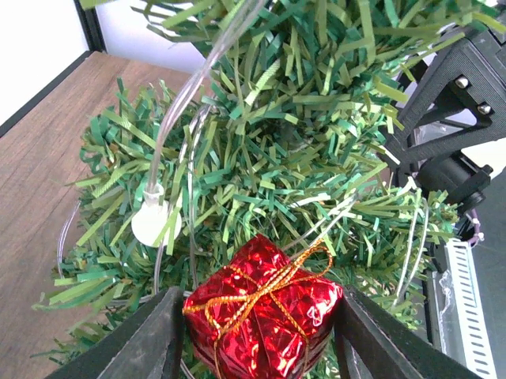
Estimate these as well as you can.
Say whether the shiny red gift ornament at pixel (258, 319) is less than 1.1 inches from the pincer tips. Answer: Yes
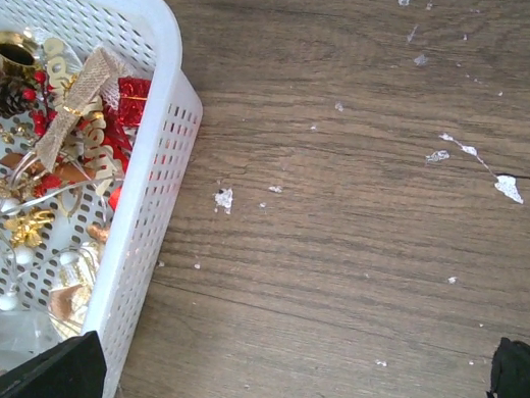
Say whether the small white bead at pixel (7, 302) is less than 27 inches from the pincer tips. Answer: Yes
